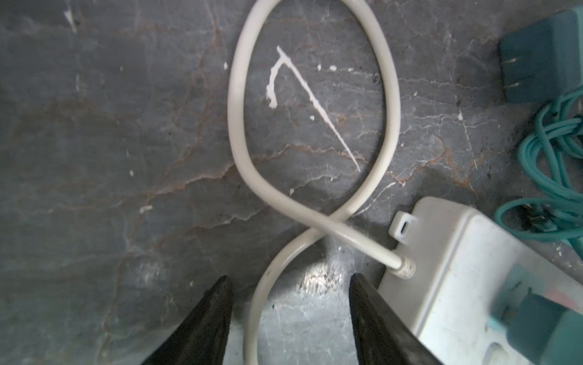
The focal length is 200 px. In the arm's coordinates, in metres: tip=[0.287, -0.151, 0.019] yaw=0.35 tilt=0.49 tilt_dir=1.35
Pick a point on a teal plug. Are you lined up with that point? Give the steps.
Teal plug: at (529, 46)
Going straight down, the gripper lands at: (284, 278)
Offset right in the picture ≈ 0.138 m
Offset up in the picture ≈ 0.117 m
Picture right, in the arm's axes = (cos(yaw), sin(yaw)) = (cos(0.35), sin(0.35)) = (0.939, 0.343)
Picture up, in the arm's axes = (-sin(yaw), cos(yaw)) = (-0.343, 0.939)
Move = offset right × picture right + offset up × picture up = 0.138 × (0.939, 0.343) + 0.117 × (-0.343, 0.939) = (0.089, 0.157) m
New position = tip + move = (0.287, -0.151) + (0.089, 0.157) = (0.376, 0.006) m
Length of the move = √(0.089² + 0.157²) = 0.180 m
Lined up (within 0.02 m)? 0.180 ≥ 0.02, so no
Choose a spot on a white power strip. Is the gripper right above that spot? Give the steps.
White power strip: at (464, 252)
Going straight down, the gripper lands at: (284, 278)
Offset right in the picture ≈ 0.082 m
Offset up in the picture ≈ 0.015 m
Picture right, in the arm's axes = (cos(yaw), sin(yaw)) = (cos(0.35), sin(0.35)) = (0.939, 0.343)
Picture up, in the arm's axes = (-sin(yaw), cos(yaw)) = (-0.343, 0.939)
Move = offset right × picture right + offset up × picture up = 0.082 × (0.939, 0.343) + 0.015 × (-0.343, 0.939) = (0.072, 0.042) m
New position = tip + move = (0.287, -0.151) + (0.072, 0.042) = (0.359, -0.109) m
Length of the move = √(0.072² + 0.042²) = 0.083 m
Lined up (within 0.02 m)? 0.083 ≥ 0.02, so no
